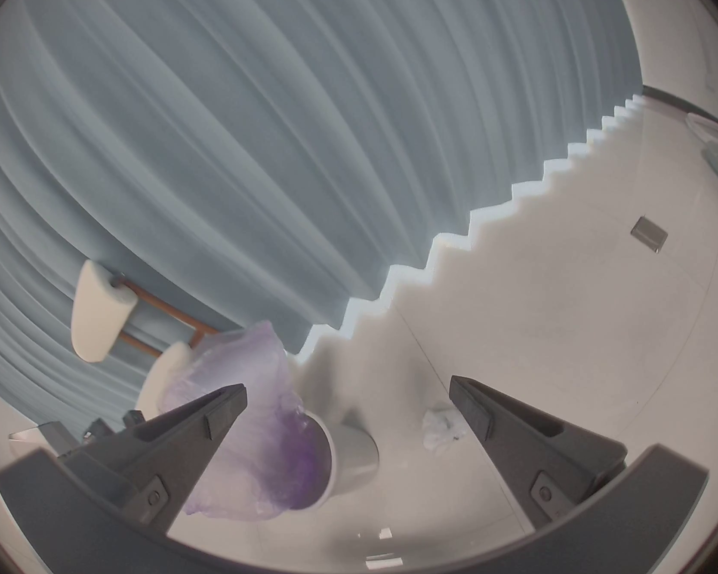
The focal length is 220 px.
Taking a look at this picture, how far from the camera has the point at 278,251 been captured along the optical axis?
2.005ft

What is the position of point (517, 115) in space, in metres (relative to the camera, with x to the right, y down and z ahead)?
(0.505, -0.531, 0.493)

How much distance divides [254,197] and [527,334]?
78.2 centimetres

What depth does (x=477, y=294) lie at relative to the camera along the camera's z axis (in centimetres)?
62.3

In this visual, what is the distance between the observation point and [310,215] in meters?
0.531

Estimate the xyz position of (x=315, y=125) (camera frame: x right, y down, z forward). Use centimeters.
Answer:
(-9.8, -36.3, 42.6)

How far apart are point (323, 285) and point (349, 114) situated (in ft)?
1.683

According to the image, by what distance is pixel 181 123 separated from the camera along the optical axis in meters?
0.337

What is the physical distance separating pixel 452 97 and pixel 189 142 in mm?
674

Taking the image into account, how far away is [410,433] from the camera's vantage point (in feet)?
1.676

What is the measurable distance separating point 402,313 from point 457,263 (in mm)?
254

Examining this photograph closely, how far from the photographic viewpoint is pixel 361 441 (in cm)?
48.3

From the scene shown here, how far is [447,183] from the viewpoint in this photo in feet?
1.927

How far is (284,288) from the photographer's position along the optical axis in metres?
0.623

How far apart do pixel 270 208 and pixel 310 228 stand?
0.120 meters

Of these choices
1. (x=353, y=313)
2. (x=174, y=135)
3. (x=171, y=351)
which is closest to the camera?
(x=174, y=135)

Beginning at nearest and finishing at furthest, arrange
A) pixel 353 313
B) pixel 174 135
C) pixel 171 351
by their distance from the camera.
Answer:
pixel 174 135, pixel 171 351, pixel 353 313

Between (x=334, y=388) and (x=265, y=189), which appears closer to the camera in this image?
(x=265, y=189)

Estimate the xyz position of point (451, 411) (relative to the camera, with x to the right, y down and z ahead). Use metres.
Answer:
(0.223, 0.299, 0.475)

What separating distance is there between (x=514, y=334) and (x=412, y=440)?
1.231 ft

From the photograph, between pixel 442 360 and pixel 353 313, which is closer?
pixel 442 360

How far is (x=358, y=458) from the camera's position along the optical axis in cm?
42.6

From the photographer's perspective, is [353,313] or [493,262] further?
[353,313]
